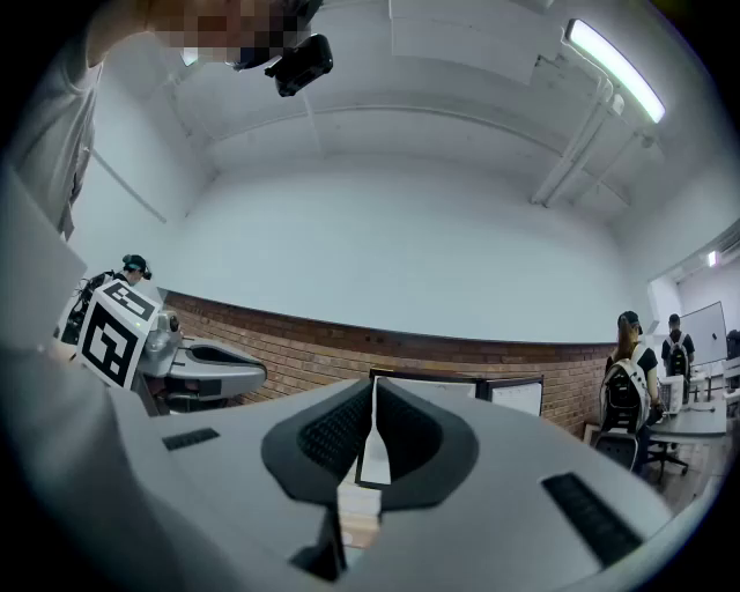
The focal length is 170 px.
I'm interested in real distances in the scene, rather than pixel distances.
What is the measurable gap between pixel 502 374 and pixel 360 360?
91.8 cm

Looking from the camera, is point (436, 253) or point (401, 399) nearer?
point (401, 399)

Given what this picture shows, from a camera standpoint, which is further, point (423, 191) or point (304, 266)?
point (423, 191)

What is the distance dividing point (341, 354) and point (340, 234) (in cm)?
77.0

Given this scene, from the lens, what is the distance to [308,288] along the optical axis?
99.9cm

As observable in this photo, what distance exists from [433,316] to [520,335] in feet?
1.942

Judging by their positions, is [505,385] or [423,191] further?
[423,191]

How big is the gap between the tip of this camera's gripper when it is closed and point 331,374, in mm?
989

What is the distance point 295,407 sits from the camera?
0.204ft

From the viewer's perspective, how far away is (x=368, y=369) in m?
0.972

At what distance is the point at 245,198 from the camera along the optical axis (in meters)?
1.312

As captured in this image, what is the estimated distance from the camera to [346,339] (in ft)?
3.385

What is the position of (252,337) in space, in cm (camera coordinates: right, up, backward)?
(-83.5, -29.4, -105.2)

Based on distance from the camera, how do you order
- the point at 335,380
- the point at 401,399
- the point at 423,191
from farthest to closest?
the point at 423,191 > the point at 335,380 > the point at 401,399

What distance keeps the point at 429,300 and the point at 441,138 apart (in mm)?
1510

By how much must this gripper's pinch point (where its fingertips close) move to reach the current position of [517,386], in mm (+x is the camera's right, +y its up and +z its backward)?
(580, -313, -420)

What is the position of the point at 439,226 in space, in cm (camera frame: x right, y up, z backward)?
(46.2, 47.5, -111.6)

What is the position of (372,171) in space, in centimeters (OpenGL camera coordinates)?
(-0.1, 106.3, -132.3)

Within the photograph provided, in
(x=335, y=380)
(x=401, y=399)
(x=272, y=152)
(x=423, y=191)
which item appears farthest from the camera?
(x=272, y=152)

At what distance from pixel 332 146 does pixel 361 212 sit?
0.984 metres

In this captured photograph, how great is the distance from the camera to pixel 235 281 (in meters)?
1.038

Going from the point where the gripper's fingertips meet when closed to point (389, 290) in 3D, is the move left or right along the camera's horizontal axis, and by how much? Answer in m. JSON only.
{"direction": "right", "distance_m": 0.098}

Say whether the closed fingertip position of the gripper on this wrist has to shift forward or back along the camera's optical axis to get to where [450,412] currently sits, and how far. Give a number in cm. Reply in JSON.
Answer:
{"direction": "back", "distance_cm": 4.9}

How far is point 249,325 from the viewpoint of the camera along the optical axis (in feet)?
3.538

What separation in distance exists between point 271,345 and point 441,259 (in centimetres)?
122.8

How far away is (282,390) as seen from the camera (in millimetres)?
941

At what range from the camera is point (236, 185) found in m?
1.408
